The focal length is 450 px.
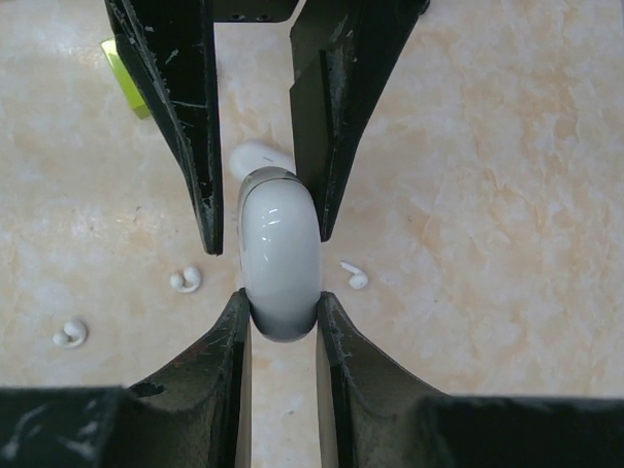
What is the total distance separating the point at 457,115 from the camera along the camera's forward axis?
18.22 inches

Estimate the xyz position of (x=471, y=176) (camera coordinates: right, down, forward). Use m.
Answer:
(0.164, -0.059, 0.463)

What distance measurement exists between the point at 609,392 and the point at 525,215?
0.21m

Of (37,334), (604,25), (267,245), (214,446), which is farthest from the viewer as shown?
(604,25)

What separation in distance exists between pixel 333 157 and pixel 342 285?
0.32 meters

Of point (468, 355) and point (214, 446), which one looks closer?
point (214, 446)

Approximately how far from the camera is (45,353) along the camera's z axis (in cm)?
39.2

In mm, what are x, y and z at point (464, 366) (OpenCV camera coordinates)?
(156, 135, 455)

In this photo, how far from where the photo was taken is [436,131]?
0.46m

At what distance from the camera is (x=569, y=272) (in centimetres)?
47.8

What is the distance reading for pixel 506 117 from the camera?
471 mm

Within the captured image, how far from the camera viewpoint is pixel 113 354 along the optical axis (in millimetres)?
402

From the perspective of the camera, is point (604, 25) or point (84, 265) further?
point (604, 25)

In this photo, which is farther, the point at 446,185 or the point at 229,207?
the point at 446,185

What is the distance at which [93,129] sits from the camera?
1.330 ft

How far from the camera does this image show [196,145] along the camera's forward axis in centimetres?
11.7

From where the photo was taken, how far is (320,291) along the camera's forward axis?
0.13 metres

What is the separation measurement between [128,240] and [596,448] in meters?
0.42

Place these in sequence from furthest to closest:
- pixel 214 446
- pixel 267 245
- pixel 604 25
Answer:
1. pixel 604 25
2. pixel 267 245
3. pixel 214 446

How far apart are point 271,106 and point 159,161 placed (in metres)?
0.12

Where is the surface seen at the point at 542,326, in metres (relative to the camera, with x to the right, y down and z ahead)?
(0.242, 0.097, 0.471)

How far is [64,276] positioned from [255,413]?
21.8 centimetres

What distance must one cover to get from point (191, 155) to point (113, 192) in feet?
1.07
